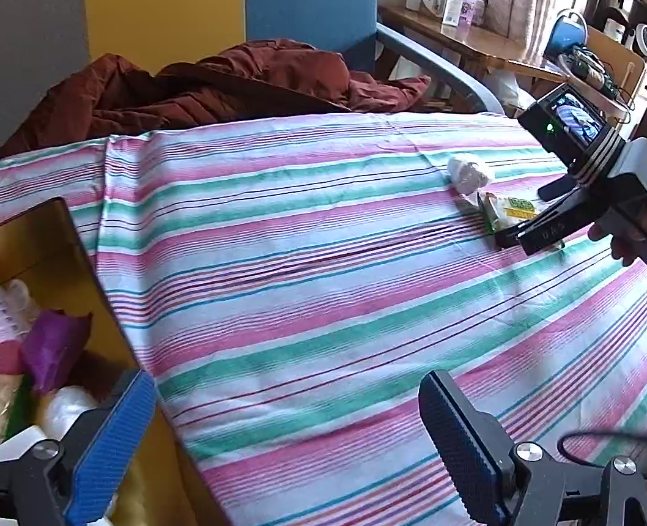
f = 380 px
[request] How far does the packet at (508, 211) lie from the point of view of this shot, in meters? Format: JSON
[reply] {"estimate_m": 0.355}
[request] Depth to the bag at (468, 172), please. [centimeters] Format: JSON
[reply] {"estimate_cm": 37.1}
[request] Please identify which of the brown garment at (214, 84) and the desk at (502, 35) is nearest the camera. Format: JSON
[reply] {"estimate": "brown garment"}
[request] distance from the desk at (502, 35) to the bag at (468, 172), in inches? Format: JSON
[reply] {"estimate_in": 53.1}
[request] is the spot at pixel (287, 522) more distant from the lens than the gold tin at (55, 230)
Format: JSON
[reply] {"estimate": false}
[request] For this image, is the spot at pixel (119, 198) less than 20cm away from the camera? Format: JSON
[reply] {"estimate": false}
